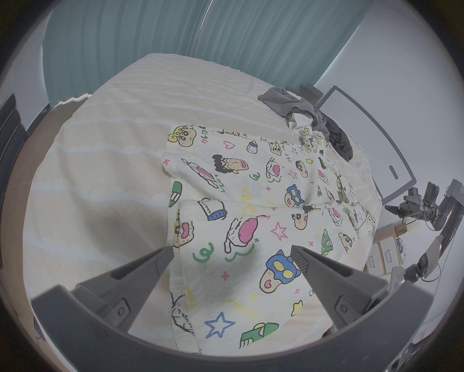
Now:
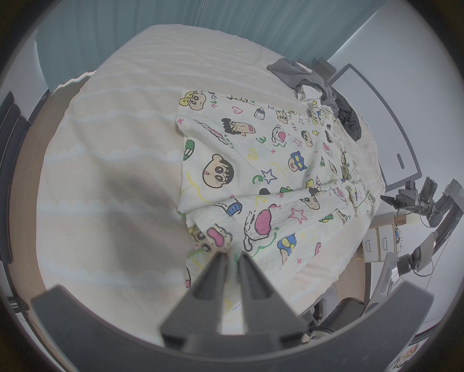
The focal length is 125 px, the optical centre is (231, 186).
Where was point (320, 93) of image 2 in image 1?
[311, 119]
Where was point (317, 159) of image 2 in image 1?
[314, 191]
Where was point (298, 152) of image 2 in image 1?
[294, 186]
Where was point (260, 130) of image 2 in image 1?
[253, 166]
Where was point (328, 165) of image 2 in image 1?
[324, 193]
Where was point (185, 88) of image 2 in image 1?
[175, 122]
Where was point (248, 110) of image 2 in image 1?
[240, 145]
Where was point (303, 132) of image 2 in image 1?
[297, 162]
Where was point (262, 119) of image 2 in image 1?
[255, 153]
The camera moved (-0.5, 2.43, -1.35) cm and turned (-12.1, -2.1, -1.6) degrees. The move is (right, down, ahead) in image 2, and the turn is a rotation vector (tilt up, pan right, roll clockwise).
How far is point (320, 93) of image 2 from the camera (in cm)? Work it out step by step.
Match in image 1: (311, 119)
Lens distortion: too large to triangulate
Depth ≈ 34.4 cm
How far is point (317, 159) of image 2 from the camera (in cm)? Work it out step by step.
Match in image 1: (314, 191)
Lens distortion: too large to triangulate
Depth ≈ 23.5 cm
